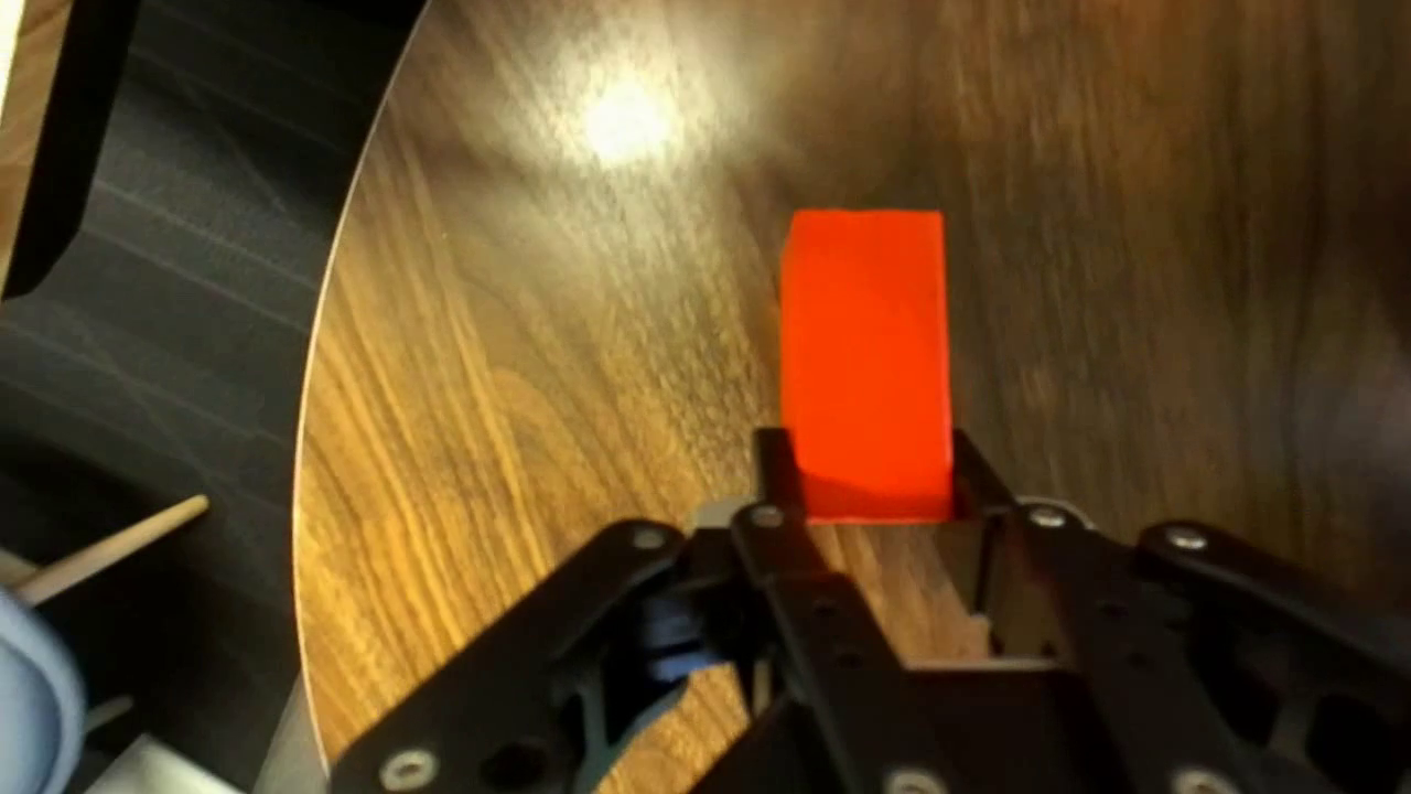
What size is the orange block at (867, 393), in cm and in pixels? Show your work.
Real span ≈ 6.1 cm
Endpoints: (867, 212), (867, 522)
Span in the image = 522 - 212 = 310 px
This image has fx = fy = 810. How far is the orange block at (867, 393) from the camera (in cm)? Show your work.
Distance from the camera = focal length × real span / span in the image = 810 × 6.1 / 310 = 15.9 cm
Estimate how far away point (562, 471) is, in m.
0.243
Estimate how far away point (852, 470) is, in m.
0.153
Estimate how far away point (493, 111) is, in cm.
21.4
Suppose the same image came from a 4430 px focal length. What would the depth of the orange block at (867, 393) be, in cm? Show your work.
Distance from the camera = focal length × real span / span in the image = 4430 × 6.1 / 310 = 87.2 cm
